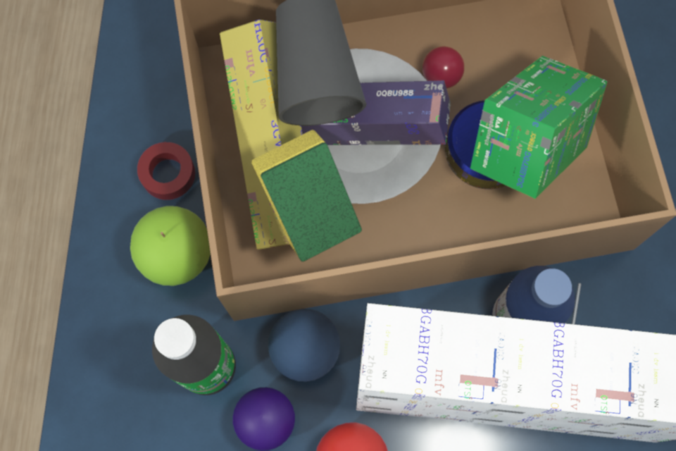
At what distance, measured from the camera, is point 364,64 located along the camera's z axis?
93.3 centimetres

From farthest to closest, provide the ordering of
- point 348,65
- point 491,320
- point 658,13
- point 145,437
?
point 658,13, point 145,437, point 348,65, point 491,320

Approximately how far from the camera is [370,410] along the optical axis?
83.6 cm

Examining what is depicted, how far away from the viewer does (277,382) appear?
33.83 inches

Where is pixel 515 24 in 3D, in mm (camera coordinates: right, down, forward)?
(189, -214, 958)

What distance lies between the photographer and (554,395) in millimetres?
658

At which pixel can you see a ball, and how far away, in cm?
(443, 65), 89.8 cm

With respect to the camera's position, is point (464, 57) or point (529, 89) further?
point (464, 57)

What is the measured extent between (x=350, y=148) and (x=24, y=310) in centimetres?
94.3

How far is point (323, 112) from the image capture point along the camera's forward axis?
84.1 cm

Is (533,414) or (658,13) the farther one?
(658,13)

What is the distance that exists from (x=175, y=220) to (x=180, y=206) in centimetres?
7.5

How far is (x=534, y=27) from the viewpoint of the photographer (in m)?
0.96

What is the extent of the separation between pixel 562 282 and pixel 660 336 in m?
0.09

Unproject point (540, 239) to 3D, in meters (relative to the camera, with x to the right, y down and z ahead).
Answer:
(0.174, 0.012, 0.776)

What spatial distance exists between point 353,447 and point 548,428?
182 mm

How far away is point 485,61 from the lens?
3.106 ft

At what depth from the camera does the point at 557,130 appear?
0.75 meters
